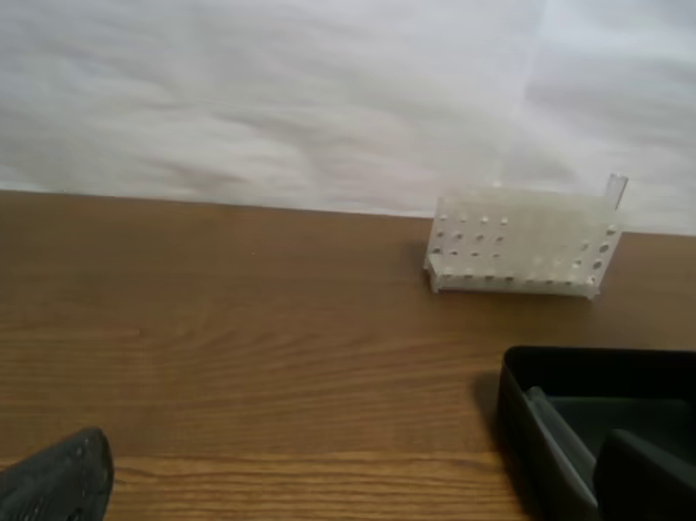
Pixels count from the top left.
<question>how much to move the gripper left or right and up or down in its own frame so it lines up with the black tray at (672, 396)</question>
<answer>right: 245 millimetres, then down: 180 millimetres</answer>
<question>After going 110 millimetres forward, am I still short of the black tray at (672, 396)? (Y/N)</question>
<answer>Y</answer>
